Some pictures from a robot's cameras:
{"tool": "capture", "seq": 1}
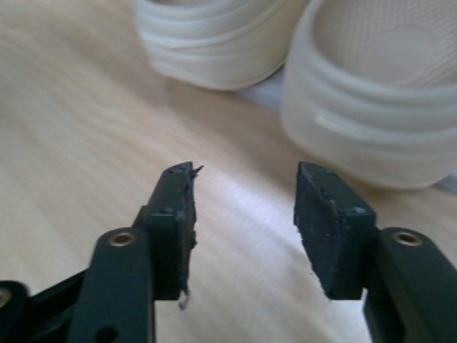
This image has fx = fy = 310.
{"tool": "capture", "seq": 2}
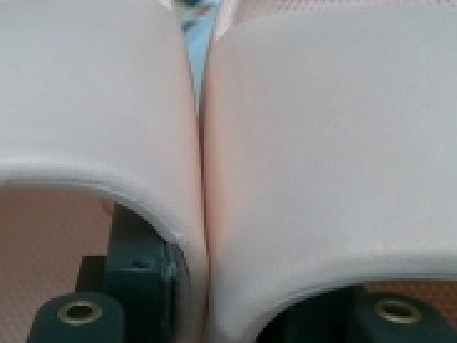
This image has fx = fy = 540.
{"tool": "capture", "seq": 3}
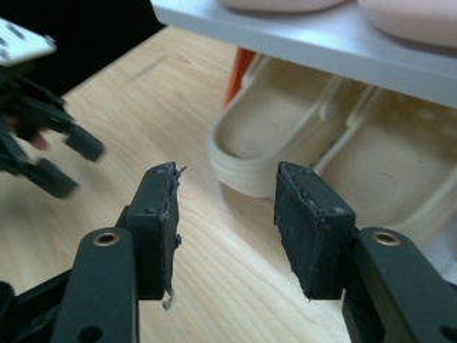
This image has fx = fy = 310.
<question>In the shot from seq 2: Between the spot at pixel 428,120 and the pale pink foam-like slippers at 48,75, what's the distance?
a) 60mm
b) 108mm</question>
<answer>a</answer>
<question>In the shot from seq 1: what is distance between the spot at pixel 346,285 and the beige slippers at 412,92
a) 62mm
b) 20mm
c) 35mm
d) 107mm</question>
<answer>a</answer>
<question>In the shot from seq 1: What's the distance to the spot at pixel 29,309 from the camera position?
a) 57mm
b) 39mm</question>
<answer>a</answer>
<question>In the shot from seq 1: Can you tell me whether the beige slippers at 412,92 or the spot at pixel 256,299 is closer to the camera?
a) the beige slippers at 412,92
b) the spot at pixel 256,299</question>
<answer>a</answer>
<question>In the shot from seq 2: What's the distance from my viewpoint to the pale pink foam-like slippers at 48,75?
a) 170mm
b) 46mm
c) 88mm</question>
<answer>c</answer>
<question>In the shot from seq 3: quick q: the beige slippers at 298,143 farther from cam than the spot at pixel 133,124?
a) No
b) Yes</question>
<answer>a</answer>
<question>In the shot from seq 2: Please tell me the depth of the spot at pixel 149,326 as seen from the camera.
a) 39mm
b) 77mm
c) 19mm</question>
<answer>b</answer>
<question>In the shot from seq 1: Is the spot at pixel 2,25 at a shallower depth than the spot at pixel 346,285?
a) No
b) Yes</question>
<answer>a</answer>
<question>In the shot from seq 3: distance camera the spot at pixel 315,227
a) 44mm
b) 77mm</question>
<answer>b</answer>
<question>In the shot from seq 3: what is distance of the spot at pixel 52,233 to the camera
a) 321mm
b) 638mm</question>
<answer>a</answer>
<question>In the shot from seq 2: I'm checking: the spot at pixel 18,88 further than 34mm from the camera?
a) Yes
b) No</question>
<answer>a</answer>
